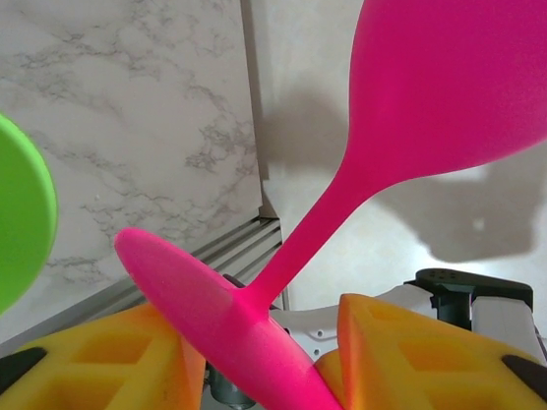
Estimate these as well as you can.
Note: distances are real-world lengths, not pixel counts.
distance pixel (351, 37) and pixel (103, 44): 14.7 in.
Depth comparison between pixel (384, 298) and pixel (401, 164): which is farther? Pixel (384, 298).
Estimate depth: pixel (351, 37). 23.0 in.
